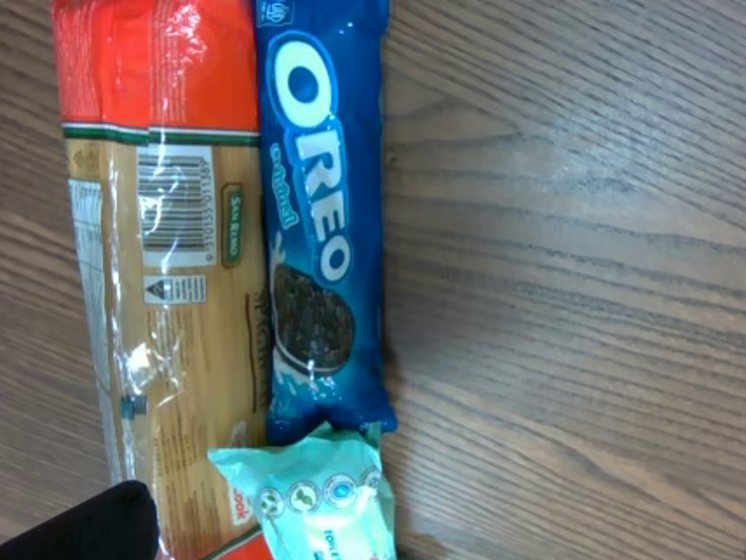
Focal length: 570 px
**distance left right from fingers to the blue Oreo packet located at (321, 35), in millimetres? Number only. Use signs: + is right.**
-43

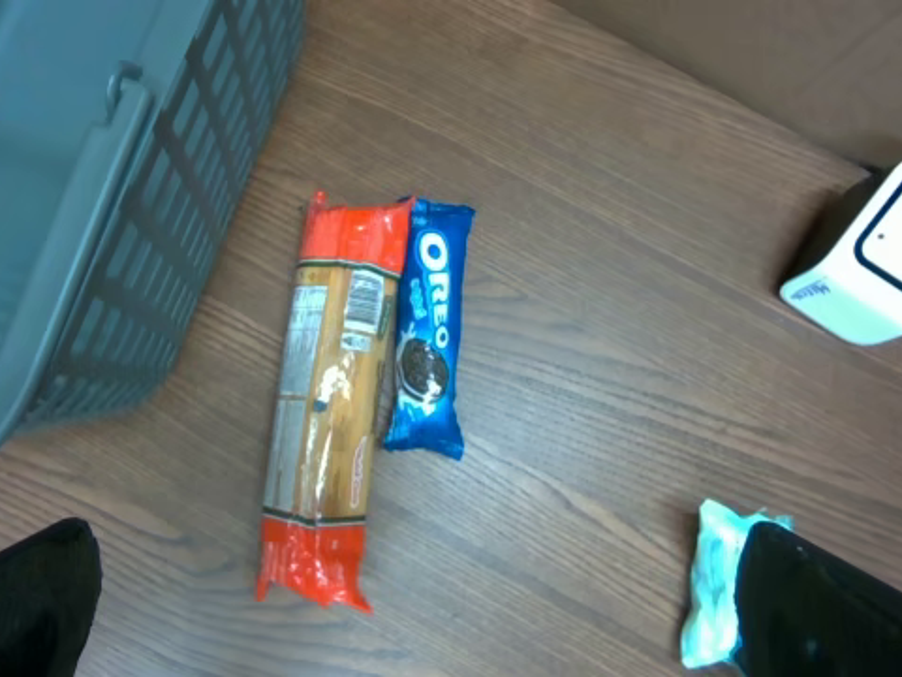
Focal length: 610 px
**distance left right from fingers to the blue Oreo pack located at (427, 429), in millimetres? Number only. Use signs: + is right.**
+12

